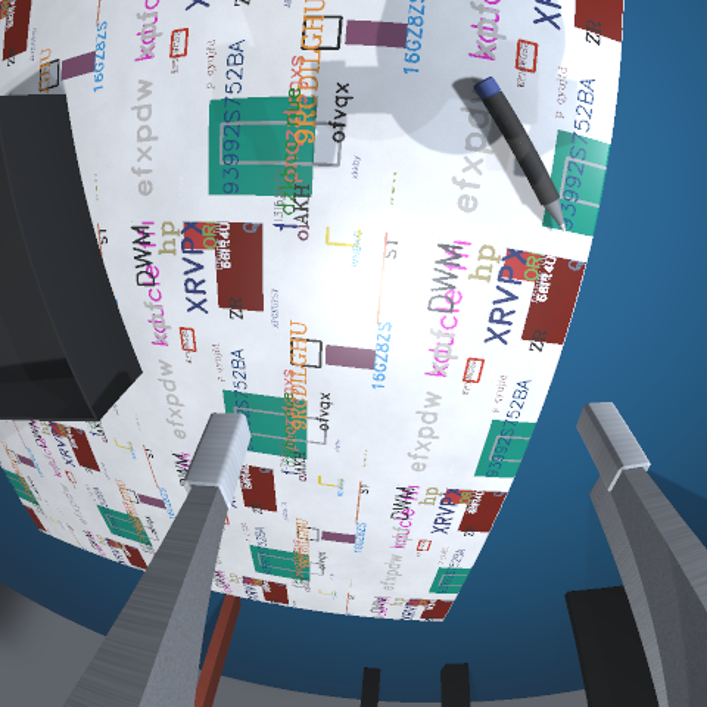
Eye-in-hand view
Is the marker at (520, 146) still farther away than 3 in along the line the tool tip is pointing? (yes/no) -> yes
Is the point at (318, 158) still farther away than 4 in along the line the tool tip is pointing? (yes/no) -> yes
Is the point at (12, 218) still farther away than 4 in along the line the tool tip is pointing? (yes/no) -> yes
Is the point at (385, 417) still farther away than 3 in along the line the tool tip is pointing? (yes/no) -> yes
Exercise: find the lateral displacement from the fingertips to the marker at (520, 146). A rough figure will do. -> 6 cm to the right
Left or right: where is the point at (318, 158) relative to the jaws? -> left
